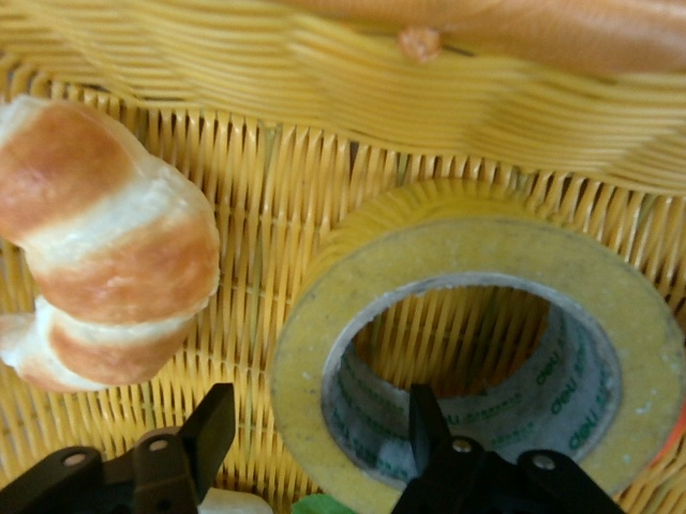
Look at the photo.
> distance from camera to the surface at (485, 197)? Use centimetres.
Its depth is about 12.0cm.
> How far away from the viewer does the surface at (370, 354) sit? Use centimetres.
That's 17.1cm.
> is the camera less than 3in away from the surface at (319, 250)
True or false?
False
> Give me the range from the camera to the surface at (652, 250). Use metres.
Roughly 0.142m from the viewpoint.
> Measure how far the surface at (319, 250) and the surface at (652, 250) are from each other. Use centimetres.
I'd say 11.5cm.
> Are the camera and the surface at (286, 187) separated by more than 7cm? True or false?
True
